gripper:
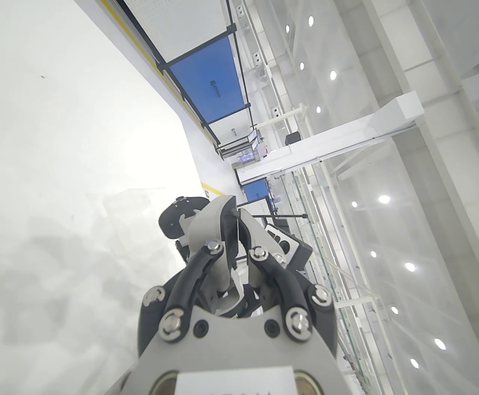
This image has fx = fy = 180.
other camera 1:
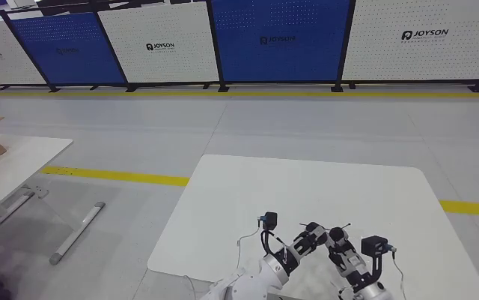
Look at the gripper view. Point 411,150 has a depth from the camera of 267 centimeters.
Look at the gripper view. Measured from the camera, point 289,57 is 482 centimeters away.
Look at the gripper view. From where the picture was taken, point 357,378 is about 435 centimeters away.
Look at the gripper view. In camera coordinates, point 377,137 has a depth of 296 centimeters.
